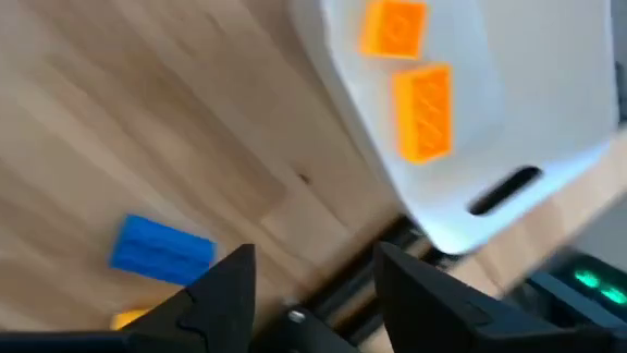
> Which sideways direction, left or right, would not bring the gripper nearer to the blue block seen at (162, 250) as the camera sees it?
right
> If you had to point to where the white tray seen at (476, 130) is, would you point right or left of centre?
right
